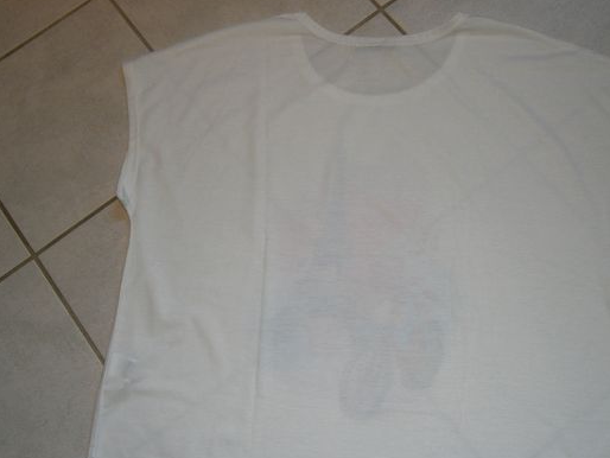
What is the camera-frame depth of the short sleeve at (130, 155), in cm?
89.6
